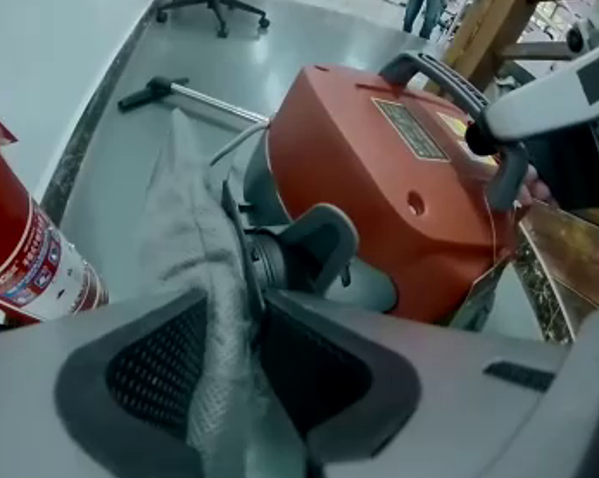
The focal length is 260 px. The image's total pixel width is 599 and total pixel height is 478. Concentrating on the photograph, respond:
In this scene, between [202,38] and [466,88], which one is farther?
[202,38]

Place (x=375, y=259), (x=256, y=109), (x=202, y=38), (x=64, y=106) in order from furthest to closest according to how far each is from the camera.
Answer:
(x=202, y=38) > (x=256, y=109) > (x=64, y=106) > (x=375, y=259)

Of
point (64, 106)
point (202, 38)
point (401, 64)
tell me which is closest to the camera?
point (401, 64)

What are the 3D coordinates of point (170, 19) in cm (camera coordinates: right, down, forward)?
(-68.2, -121.9, 98.3)

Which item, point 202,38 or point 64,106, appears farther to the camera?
point 202,38

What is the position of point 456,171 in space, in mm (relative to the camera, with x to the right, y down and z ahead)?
(108, -40, 168)

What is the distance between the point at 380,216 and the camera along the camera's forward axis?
0.132 meters

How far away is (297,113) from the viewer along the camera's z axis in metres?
0.158

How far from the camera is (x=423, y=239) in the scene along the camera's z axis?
0.130 metres

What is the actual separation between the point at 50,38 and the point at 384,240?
0.623 meters

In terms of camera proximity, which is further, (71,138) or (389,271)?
(71,138)

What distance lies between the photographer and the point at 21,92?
0.215 metres

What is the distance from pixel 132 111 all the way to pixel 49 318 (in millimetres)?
650

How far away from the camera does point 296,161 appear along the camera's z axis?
0.160 m

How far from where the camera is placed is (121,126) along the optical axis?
57.0 centimetres

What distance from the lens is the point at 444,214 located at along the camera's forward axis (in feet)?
0.463

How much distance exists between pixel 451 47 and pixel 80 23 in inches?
47.63

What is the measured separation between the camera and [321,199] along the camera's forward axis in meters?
0.151

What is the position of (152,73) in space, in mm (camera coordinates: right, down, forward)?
(-540, -615, 732)

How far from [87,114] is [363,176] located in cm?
70.2

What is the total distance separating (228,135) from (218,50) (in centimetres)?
64.3

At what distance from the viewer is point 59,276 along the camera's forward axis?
0.760 ft

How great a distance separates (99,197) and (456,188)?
2.085 ft
